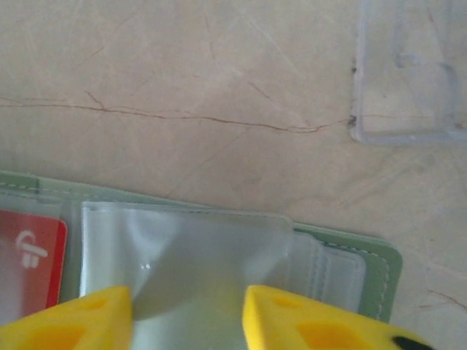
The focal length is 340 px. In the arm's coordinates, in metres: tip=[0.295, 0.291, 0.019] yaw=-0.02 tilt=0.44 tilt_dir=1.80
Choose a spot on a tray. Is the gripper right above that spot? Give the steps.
Tray: pixel (406, 59)
Spot straight below the gripper: (190, 298)
Gap right in the picture ≈ 0.057 m
Gap up in the picture ≈ 0.064 m
Picture right, in the arm's axes = (cos(yaw), sin(yaw)) = (cos(-0.02), sin(-0.02)) = (1.000, -0.020)
Picture up, in the arm's axes = (-sin(yaw), cos(yaw)) = (0.020, 1.000)
Move = gap right × picture right + gap up × picture up = 0.057 × (1.000, -0.020) + 0.064 × (0.020, 1.000) = (0.058, 0.063) m
Target = tip + move = (0.295, 0.291) + (0.058, 0.063) = (0.353, 0.354) m
Distance to move = √(0.058² + 0.063²) = 0.086 m
Lined up (within 0.02 m)? 0.086 ≥ 0.02, so no
